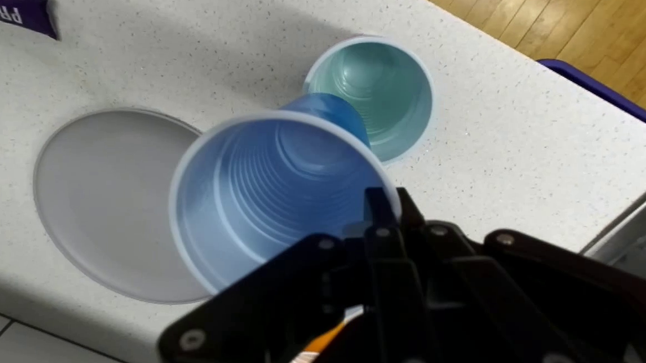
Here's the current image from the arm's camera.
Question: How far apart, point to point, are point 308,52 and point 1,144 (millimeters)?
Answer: 373

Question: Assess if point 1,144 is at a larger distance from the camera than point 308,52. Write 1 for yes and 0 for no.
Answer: 1

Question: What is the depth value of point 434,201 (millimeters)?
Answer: 450

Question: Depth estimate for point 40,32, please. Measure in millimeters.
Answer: 399

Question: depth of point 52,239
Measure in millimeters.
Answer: 501

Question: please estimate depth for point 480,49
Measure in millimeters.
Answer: 376

